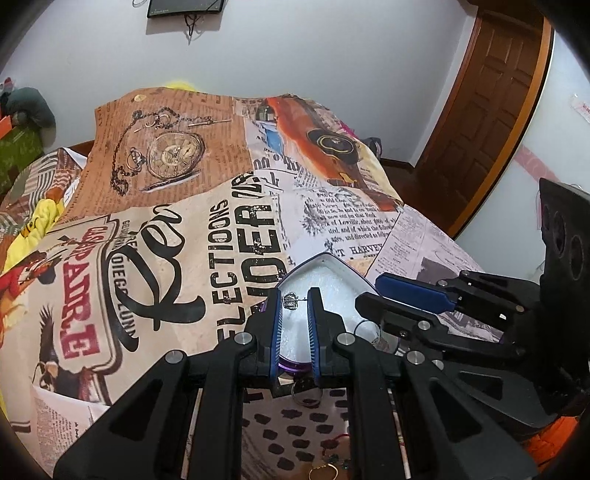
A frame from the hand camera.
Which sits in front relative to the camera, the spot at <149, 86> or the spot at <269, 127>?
The spot at <269, 127>

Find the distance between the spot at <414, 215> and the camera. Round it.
32 cm

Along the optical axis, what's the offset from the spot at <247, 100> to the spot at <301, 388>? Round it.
-53 cm

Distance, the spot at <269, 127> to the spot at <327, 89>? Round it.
99 cm

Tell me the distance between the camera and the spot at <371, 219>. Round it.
28 cm

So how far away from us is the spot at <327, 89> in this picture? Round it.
125 cm

